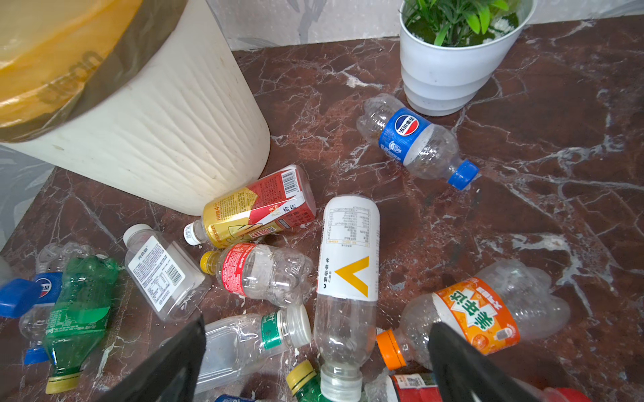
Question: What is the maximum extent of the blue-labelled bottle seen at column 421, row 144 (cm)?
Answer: Looks like 14.8 cm.

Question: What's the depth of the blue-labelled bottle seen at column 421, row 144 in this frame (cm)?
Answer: Roughly 26.6 cm.

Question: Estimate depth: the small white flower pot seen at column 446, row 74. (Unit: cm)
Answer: 25.6 cm from the camera.

